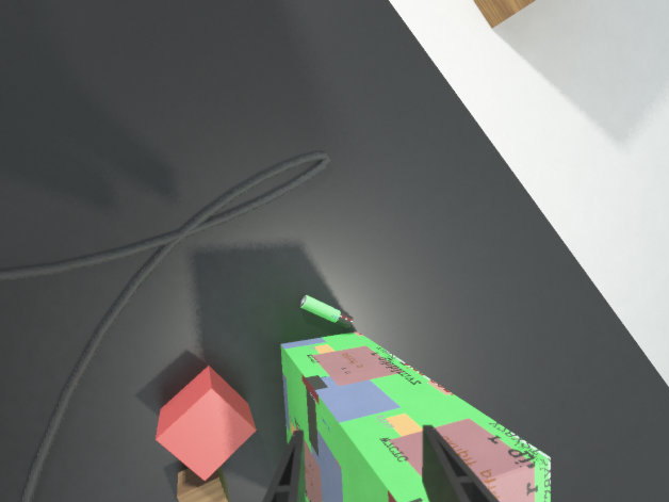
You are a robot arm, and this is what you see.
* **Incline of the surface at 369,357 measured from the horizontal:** 90°
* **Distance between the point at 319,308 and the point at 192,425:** 117 millimeters
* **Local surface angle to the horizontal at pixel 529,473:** 1°
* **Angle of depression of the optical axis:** 70°
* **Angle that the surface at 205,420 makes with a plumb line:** 90°
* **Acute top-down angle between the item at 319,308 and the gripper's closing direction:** 29°
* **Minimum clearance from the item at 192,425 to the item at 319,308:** 78 millimeters
